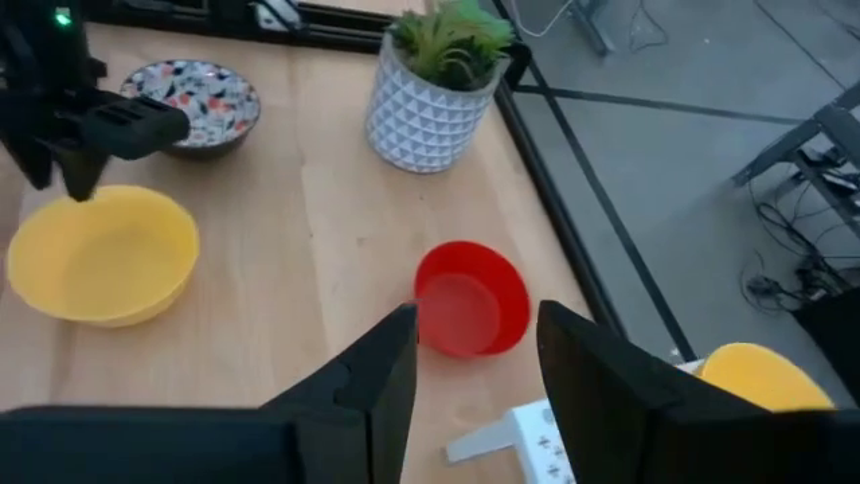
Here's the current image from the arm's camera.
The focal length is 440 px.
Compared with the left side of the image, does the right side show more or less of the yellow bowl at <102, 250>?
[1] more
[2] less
[2] less
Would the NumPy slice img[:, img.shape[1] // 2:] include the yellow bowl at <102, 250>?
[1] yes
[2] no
[2] no
